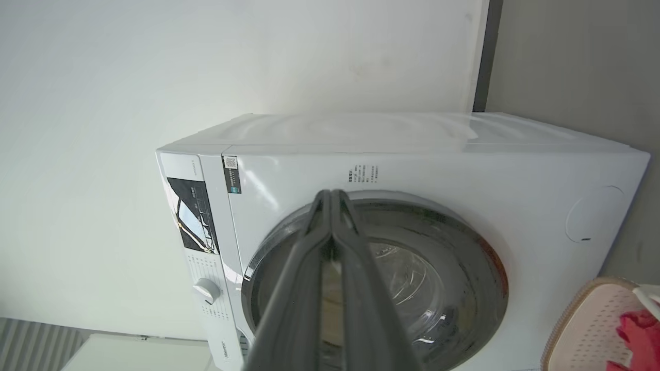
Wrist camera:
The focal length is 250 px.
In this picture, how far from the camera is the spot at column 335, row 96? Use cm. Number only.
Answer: 92.8
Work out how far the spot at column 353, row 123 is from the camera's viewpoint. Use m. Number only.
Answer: 0.634
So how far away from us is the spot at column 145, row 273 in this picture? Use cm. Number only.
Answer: 131.1
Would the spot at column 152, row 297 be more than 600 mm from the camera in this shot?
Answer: yes
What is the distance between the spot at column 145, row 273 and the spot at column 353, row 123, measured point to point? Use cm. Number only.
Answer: 136.3
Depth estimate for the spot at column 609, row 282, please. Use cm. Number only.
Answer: 34.4
